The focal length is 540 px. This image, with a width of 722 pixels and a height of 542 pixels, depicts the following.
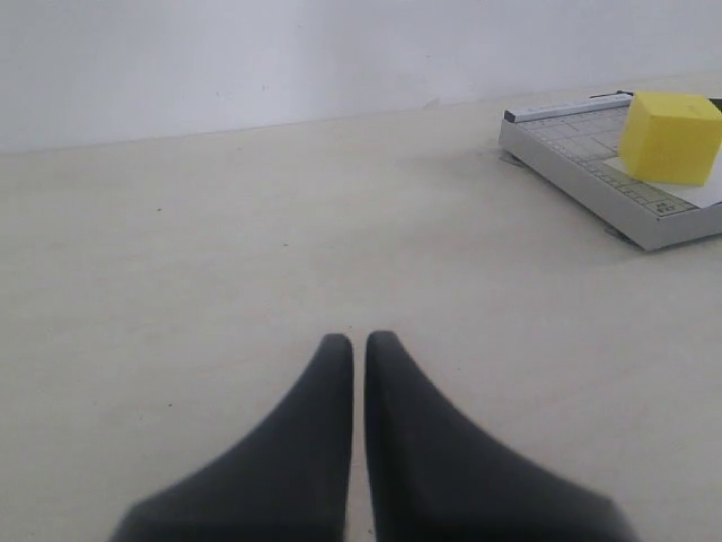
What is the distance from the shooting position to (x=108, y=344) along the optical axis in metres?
0.36

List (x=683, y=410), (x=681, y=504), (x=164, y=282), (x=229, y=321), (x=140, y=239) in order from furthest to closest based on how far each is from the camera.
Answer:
(x=140, y=239), (x=164, y=282), (x=229, y=321), (x=683, y=410), (x=681, y=504)

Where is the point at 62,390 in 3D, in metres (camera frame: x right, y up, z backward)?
(-0.176, -0.087, -0.333)

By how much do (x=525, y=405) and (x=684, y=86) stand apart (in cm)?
69.4

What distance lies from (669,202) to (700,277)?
6.5 centimetres

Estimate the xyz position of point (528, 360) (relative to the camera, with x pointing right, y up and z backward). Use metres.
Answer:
(0.115, -0.075, -0.358)

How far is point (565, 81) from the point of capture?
778 mm

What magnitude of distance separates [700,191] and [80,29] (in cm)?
60.0

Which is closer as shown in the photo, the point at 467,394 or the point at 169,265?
the point at 467,394

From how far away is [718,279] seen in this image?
0.43 metres

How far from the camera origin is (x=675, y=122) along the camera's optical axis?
1.481 feet

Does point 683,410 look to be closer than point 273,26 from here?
Yes

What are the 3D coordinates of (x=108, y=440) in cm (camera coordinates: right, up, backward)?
(-13.6, -10.8, -30.5)

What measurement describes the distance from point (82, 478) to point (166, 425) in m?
0.05

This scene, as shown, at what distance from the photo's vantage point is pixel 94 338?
36.9 centimetres

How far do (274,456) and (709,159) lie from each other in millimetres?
507

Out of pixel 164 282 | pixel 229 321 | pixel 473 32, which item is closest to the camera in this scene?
pixel 229 321

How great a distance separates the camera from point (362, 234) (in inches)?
18.71

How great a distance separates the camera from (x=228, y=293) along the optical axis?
40.8cm

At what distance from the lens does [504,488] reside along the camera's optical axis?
66mm

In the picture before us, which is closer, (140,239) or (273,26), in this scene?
(140,239)

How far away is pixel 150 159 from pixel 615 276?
1.529 feet

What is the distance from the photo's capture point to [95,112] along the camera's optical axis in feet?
1.97
